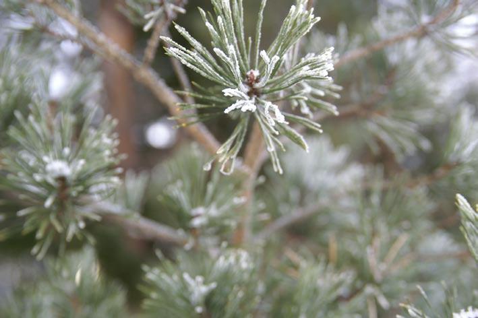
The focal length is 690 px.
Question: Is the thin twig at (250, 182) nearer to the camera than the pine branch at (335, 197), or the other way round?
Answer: the thin twig

